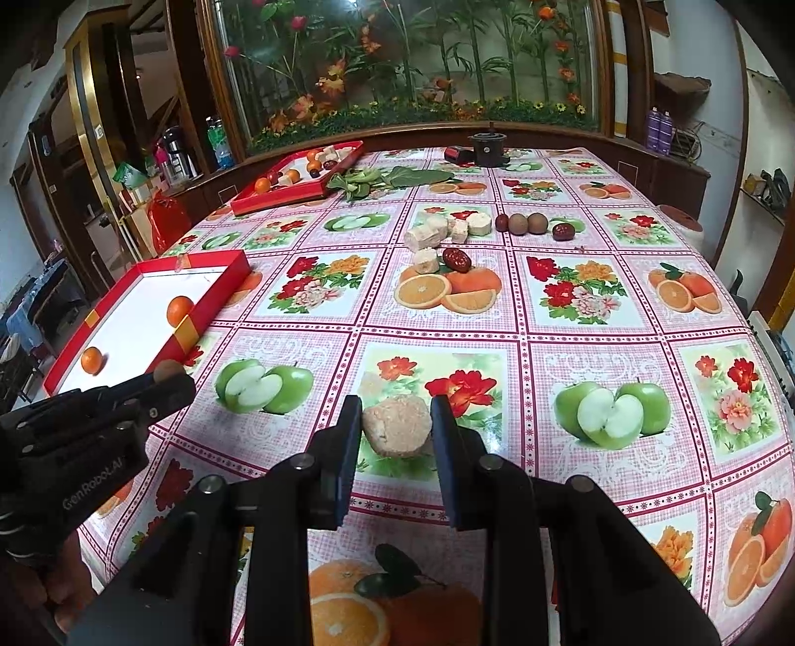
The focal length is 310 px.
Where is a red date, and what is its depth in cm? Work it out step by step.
Location: (453, 259)
Opposite edges: (443, 253), (471, 267)
Apparent size = sqrt((471 - 443)^2 + (267 - 253)^2) = 31 px
Physical size: about 2.8 cm
Depth = focal length * physical size / apparent size = 310 * 2.8 / 31 = 28.0 cm
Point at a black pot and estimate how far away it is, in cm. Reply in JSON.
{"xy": [487, 144], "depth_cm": 46.2}
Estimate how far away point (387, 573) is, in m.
0.109
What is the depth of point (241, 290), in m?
0.301
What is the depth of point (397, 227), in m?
0.341
